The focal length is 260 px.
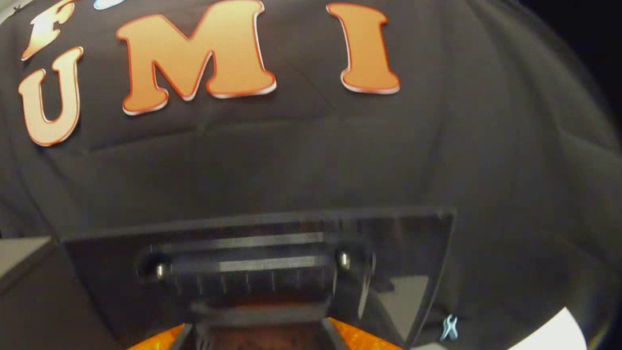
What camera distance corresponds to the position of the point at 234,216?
628 millimetres

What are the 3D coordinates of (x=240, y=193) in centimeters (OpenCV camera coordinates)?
(-17.4, 5.2, 61.9)

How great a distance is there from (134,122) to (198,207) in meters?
0.308

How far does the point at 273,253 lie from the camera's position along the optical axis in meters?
0.210

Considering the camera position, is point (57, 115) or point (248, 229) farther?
point (57, 115)

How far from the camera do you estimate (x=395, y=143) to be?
66.8 centimetres

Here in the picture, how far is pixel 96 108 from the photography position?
484mm

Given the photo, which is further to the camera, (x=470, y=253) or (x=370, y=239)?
(x=470, y=253)

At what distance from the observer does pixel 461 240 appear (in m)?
0.809

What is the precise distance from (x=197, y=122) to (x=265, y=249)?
0.469 metres

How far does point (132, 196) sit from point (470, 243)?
1155mm

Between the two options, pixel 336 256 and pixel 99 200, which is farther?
pixel 99 200

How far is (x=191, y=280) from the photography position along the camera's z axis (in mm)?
192

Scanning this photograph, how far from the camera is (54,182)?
49.4 centimetres

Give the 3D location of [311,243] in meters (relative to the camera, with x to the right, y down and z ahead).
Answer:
(0.002, 0.067, 0.217)

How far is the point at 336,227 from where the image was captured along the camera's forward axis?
218 millimetres

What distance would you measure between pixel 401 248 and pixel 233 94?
20.30 inches

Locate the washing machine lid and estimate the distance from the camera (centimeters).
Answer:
[257,269], 20.3 centimeters
